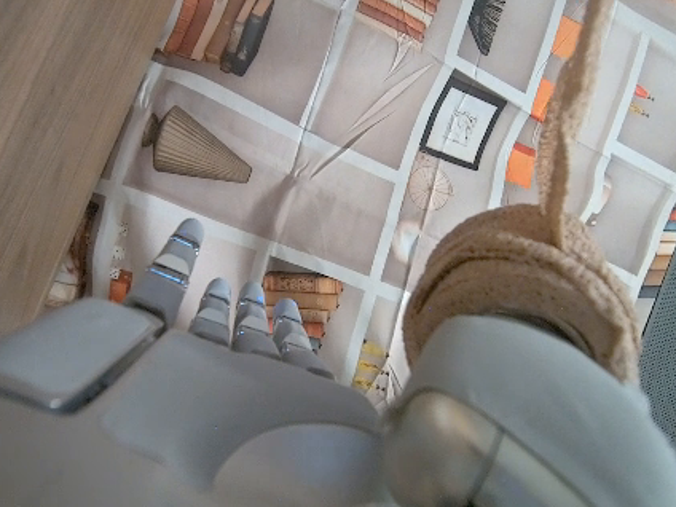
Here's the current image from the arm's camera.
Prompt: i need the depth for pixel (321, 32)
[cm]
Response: 48.9 cm.

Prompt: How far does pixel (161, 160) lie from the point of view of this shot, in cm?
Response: 42.2 cm.

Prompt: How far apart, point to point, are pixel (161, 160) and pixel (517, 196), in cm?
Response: 50.5 cm.

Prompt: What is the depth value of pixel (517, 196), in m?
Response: 0.569 m.

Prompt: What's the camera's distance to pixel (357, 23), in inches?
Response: 19.8 in.

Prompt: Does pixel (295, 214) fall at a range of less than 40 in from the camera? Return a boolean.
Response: True

